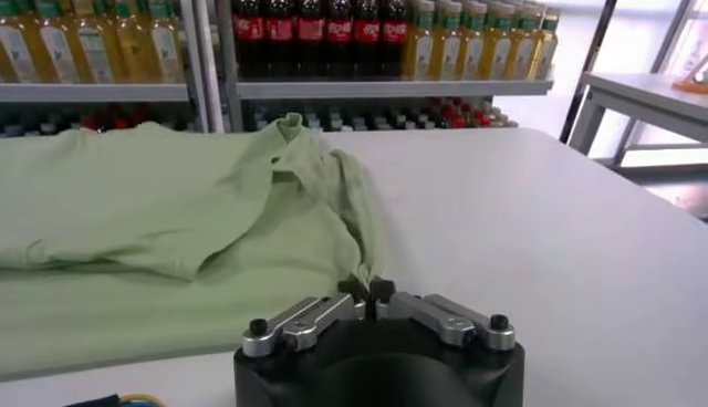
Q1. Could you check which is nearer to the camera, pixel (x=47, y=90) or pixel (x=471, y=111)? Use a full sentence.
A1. In the comparison between pixel (x=47, y=90) and pixel (x=471, y=111), the closer to the camera is pixel (x=47, y=90).

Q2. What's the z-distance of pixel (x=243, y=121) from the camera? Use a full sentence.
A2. The camera is separated from pixel (x=243, y=121) by 1096 millimeters.

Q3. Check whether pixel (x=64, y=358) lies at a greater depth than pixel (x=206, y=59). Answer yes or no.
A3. No.

